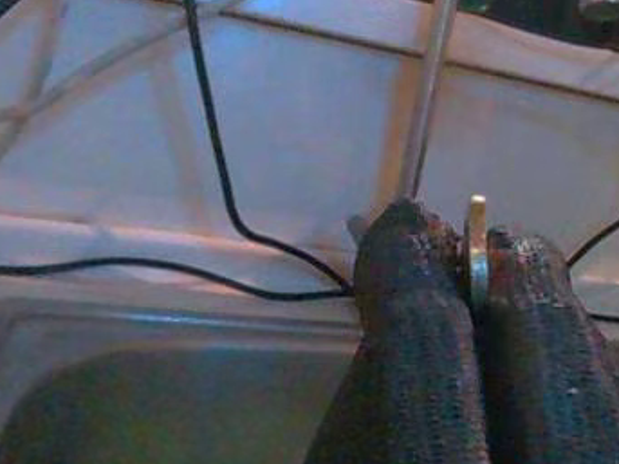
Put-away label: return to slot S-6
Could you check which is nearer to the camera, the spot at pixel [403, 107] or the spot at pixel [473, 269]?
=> That would be the spot at pixel [473, 269].
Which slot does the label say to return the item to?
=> Slot S-6
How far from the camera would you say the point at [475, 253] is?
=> The point at [475, 253] sits about 8.5 centimetres away.
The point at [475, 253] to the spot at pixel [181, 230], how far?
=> 47.4 centimetres or so.
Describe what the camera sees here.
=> Two dark gripper fingers hold a thin, gold-coloured object edge-on. Behind them are a pale panelled surface, a thin metal rod and a dark cable. A greyish basin that looks like a sink is at the lower left.
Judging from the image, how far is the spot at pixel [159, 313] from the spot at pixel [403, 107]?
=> Looks like 22.9 centimetres.
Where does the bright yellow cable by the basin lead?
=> The cable by the basin is black, not yellow, and it runs behind the gripper's fingers.
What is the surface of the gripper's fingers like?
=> They have a rough, ribbed texture that looks a bit like knitted fabric.
